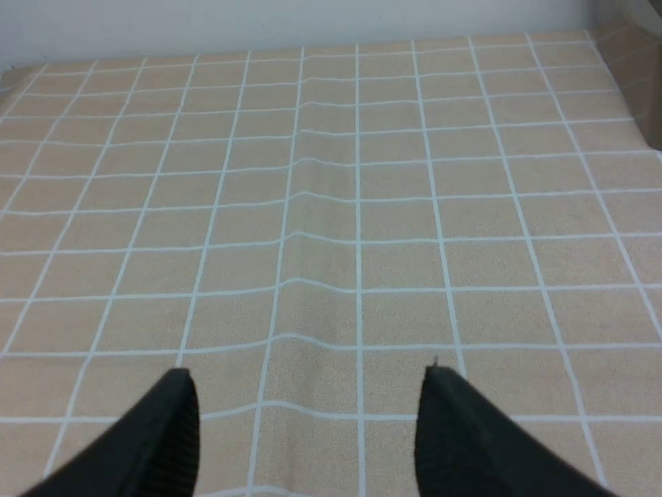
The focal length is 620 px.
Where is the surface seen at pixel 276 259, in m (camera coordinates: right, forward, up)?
(-0.031, 0.355, -0.007)

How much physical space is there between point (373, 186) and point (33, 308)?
0.706 feet

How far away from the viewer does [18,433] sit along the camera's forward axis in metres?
0.280

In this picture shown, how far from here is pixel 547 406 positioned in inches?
10.96

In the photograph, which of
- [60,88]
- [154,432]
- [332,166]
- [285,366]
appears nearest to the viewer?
[154,432]

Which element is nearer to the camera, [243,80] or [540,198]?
[540,198]

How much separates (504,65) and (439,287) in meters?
0.251

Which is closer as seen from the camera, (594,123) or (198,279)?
(198,279)

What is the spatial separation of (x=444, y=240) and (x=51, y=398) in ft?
0.734

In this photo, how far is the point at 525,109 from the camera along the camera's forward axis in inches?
17.92

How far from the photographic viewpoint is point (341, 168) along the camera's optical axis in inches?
16.43

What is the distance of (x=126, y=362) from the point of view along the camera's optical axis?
1.010 ft

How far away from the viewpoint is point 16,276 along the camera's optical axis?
14.09 inches

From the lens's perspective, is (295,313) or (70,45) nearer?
(295,313)

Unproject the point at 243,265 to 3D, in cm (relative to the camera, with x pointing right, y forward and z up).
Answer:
(-5.0, 35.4, -1.0)

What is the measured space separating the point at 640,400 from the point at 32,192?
38.1cm

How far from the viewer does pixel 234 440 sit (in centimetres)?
27.1

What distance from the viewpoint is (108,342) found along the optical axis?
31.8 centimetres

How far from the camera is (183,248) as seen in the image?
14.50 inches

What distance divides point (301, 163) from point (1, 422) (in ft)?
0.773

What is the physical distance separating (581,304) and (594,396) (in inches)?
2.15

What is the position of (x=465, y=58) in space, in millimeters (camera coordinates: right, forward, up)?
(109, 519, 155)

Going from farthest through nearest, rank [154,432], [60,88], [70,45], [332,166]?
[70,45]
[60,88]
[332,166]
[154,432]
